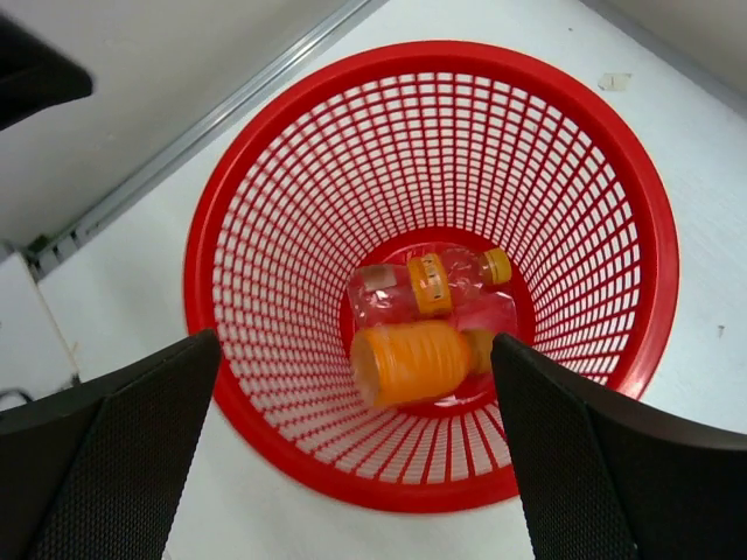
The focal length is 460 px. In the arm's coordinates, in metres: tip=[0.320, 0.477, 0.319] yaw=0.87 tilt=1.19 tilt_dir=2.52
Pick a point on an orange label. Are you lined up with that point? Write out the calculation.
Orange label: at (425, 284)
Where the gripper would land if lowered vertically: (418, 388)
Error right in the image: about 0.005 m
Error up in the image: about 0.089 m
Image right, in the arm's axes = (cos(yaw), sin(yaw)) = (cos(0.87), sin(0.87)) = (0.645, 0.764)
Image up, in the arm's axes = (-sin(yaw), cos(yaw)) = (-0.764, 0.645)
Move = error right * image right + error up * image up = 0.005 * (0.645, 0.764) + 0.089 * (-0.764, 0.645) = (-0.065, 0.061) m
Target = tip + move = (0.320, 0.477) + (-0.065, 0.061) = (0.255, 0.538) m
Distance to move = sqrt((-0.065)^2 + 0.061^2) = 0.089 m
Lined up (within 0.02 m)? 0.089 >= 0.02, so no
